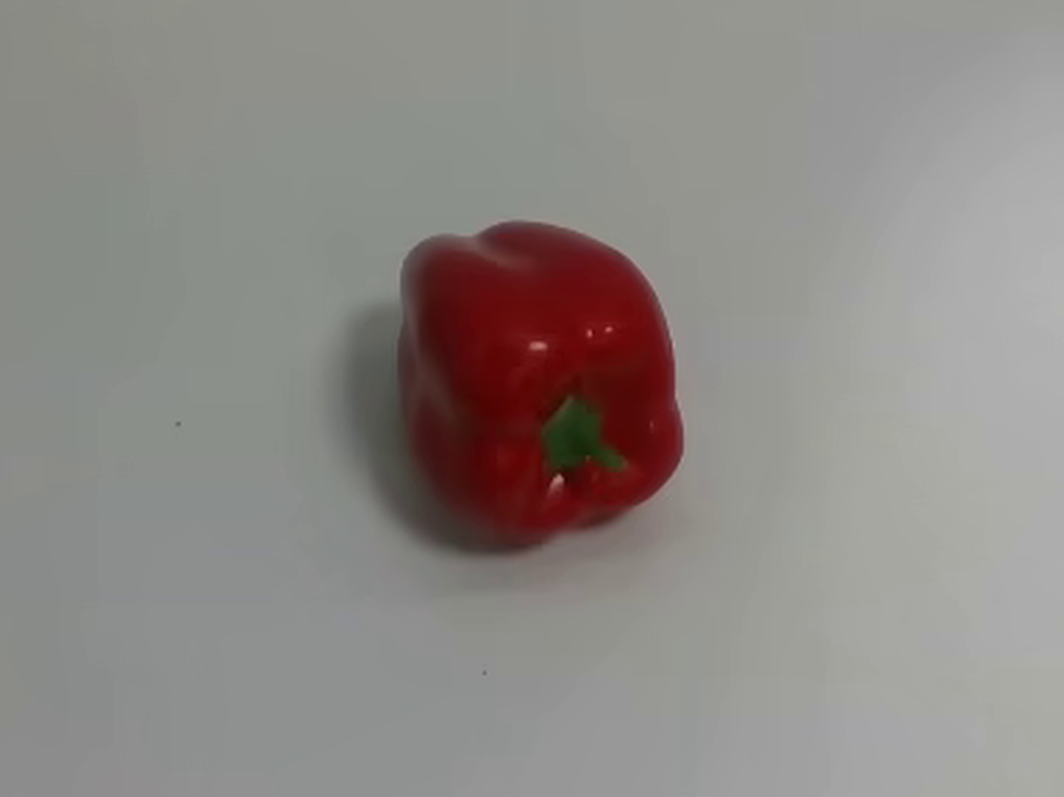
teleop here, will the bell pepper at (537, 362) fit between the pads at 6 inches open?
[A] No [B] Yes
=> [B] Yes
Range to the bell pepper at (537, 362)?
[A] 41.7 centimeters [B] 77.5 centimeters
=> [A] 41.7 centimeters
